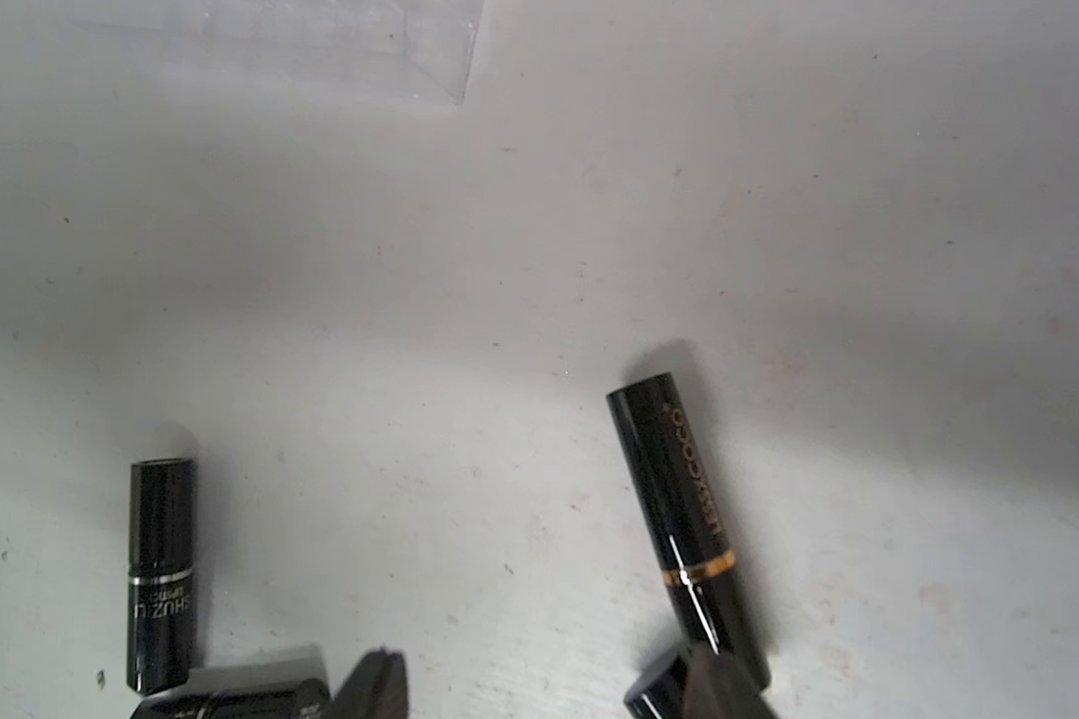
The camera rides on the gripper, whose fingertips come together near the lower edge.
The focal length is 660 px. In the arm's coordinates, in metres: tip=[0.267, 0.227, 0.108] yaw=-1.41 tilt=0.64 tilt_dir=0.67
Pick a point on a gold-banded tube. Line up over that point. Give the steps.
Gold-banded tube: at (687, 523)
Where the gripper would land: (648, 543)
Gap right in the picture ≈ 0.011 m
Gap up in the picture ≈ 0.006 m
Picture right, in the arm's axes = (cos(yaw), sin(yaw)) = (cos(-1.41), sin(-1.41)) = (0.160, -0.987)
Picture up, in the arm's axes = (-sin(yaw), cos(yaw)) = (0.987, 0.160)
Move = gap right * picture right + gap up * picture up = 0.011 * (0.160, -0.987) + 0.006 * (0.987, 0.160) = (0.008, -0.010) m
Target = tip + move = (0.267, 0.227) + (0.008, -0.010) = (0.275, 0.217) m
Length of the move = sqrt(0.008^2 + (-0.010)^2) = 0.013 m
Lined up to begin with (within 0.02 m)? 0.013 < 0.02, so yes
